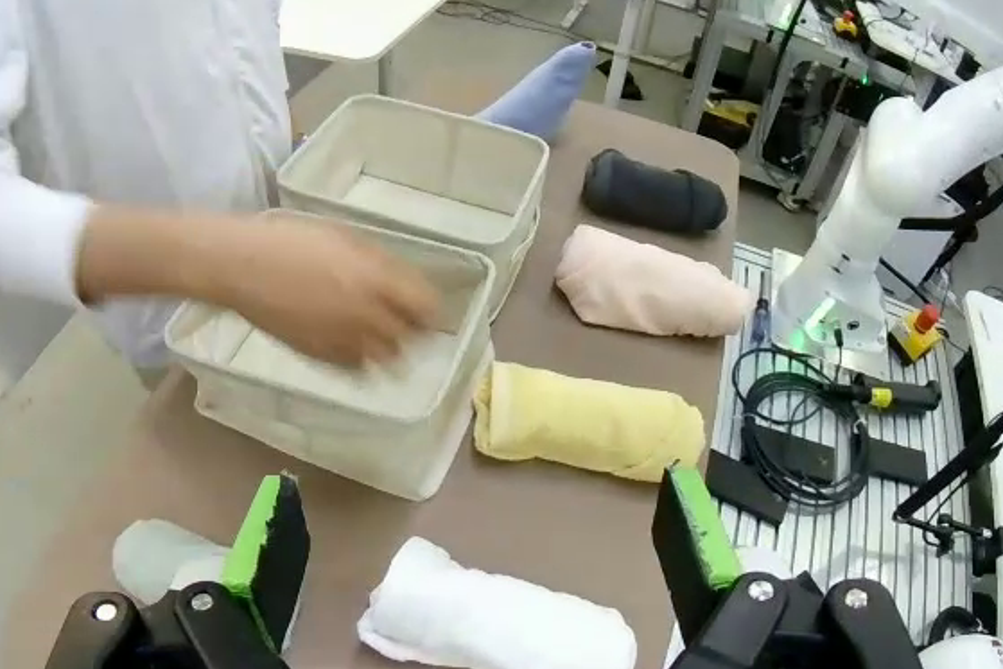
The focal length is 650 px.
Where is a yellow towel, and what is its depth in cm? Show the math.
Location: (596, 425)
Edges: (475, 406), (703, 444)
Apparent span = √((703 − 475)² + (444 − 406)²) = 231 px
Real span ≈ 23.7 cm
Depth = focal length × real span / apparent span = 650 × 23.7 / 231 = 66.7 cm
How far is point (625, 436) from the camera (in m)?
0.61
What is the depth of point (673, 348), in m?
0.76
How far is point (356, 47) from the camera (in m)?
1.23
